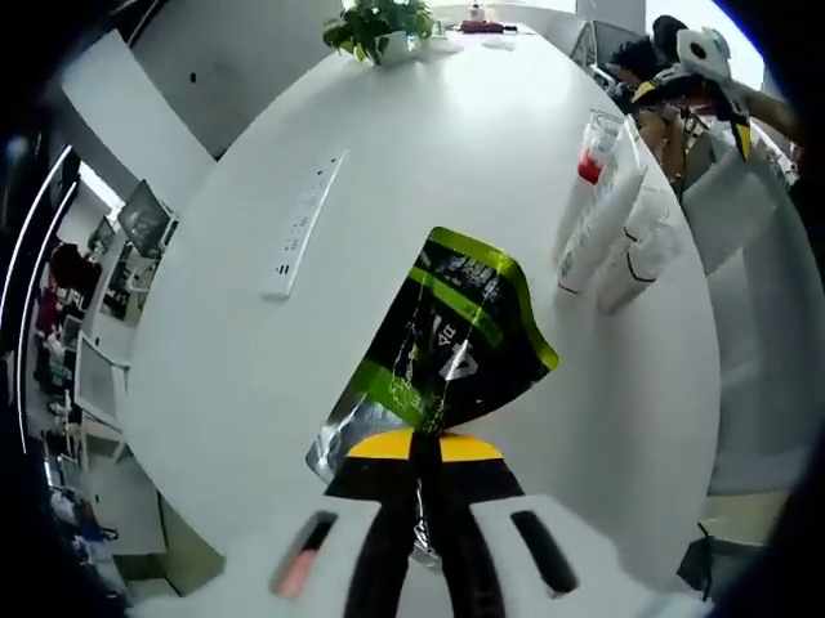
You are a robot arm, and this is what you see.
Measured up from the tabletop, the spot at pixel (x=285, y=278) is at 0.000 m.
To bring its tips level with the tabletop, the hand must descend 0.128 m.
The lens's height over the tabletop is 0.259 m.
